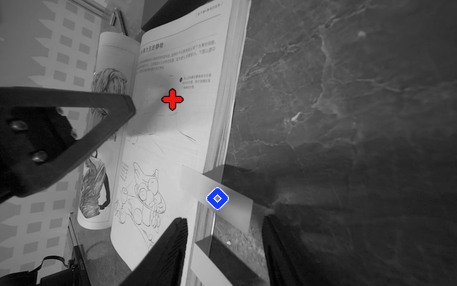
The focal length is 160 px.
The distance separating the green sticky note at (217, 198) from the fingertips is 2.2 centimeters.
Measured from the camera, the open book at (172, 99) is 16.7 centimeters away.
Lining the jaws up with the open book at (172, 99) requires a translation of 5.6 centimeters left and 4.8 centimeters up.
